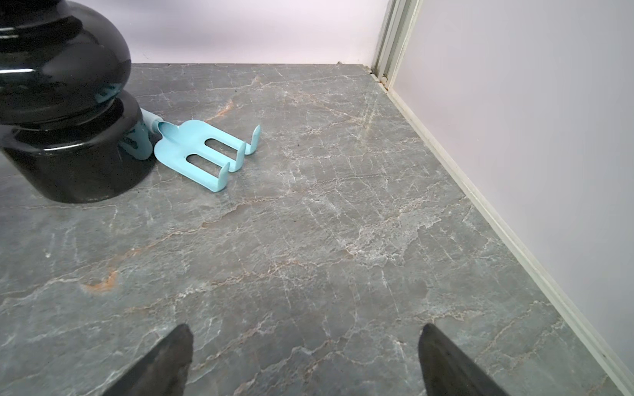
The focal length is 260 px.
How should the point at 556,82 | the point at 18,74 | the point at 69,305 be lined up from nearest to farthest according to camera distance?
the point at 18,74, the point at 69,305, the point at 556,82

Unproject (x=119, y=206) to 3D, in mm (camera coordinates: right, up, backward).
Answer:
(-158, -6, -197)

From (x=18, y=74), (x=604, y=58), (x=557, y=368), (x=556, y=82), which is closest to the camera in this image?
(x=18, y=74)

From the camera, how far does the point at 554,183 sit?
0.802ft

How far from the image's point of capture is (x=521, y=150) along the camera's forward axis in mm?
266

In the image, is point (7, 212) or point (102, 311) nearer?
point (102, 311)

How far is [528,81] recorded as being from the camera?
0.259m

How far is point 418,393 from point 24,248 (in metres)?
0.271

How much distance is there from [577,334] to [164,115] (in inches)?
16.03

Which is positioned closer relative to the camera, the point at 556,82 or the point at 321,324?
the point at 321,324

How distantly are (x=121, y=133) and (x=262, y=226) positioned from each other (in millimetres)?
126

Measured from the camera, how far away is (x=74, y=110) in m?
0.151

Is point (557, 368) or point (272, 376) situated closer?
point (272, 376)

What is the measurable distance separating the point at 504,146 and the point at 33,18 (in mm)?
381

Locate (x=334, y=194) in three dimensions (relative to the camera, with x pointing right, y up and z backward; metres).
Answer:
(0.016, 0.003, -0.243)

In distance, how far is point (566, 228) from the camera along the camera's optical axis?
23.6 centimetres

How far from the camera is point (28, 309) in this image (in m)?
0.146

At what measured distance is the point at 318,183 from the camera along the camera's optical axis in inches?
9.79

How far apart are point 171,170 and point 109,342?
0.134 m

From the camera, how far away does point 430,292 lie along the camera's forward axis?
0.197 meters

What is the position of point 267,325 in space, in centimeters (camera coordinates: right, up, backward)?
(-3.2, -7.6, -16.3)

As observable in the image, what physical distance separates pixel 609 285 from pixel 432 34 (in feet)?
1.029

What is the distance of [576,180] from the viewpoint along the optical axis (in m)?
0.232
